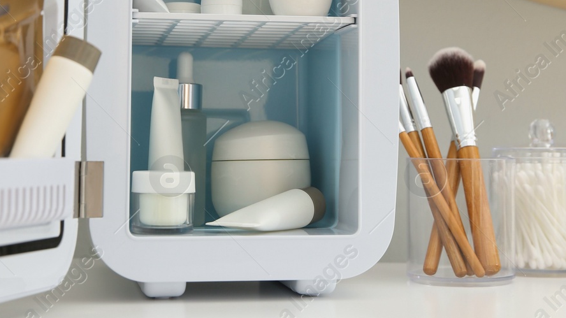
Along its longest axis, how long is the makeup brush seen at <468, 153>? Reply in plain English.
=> That's around 14.8 cm.
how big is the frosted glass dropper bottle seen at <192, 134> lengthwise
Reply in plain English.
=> It's 10.9 cm long.
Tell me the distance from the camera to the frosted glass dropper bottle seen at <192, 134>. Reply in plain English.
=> Roughly 66.9 cm.
